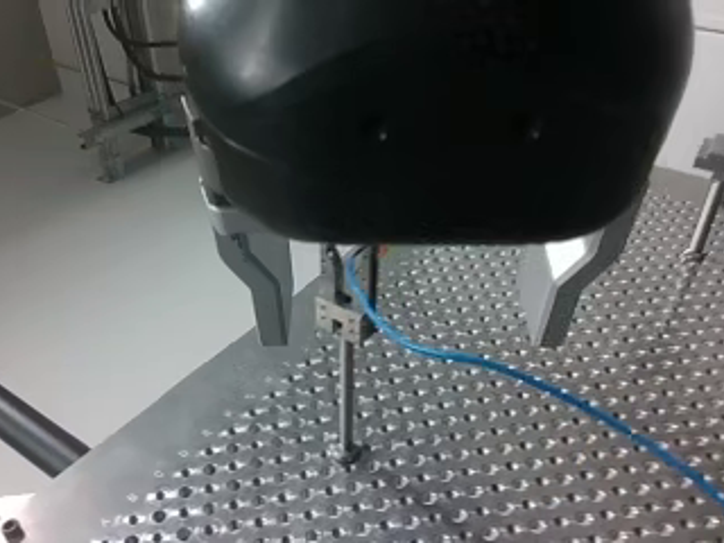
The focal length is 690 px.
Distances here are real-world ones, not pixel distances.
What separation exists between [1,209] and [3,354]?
2.190ft

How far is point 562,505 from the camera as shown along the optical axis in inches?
15.91

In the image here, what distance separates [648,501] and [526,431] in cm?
8.2

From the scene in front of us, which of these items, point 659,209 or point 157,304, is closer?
point 659,209

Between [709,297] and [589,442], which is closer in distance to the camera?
[589,442]

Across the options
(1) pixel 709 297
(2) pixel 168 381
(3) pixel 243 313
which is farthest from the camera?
(3) pixel 243 313

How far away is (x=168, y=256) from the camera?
1.83m

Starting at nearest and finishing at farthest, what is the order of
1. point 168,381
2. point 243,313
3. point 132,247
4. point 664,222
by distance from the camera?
point 664,222
point 168,381
point 243,313
point 132,247

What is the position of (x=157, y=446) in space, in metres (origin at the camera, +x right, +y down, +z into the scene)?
(-0.130, 0.112, 0.436)

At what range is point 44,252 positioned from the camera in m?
1.84

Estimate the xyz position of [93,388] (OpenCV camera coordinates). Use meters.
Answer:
(-0.566, 0.246, 1.448)

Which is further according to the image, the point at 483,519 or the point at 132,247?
the point at 132,247

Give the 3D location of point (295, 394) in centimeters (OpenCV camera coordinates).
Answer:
(-4.7, 8.6, 47.7)

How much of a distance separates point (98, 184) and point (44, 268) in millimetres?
444

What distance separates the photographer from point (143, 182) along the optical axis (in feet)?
7.07

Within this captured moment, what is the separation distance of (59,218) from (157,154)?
0.44m

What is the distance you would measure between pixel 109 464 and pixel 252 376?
4.35 inches

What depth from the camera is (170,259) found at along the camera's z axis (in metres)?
1.83

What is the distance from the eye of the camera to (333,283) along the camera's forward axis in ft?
1.17

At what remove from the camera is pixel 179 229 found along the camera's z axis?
6.366 feet

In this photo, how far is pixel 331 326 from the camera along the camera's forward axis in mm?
367

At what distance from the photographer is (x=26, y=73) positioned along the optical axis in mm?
2610

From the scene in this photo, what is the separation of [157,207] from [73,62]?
3.122 ft
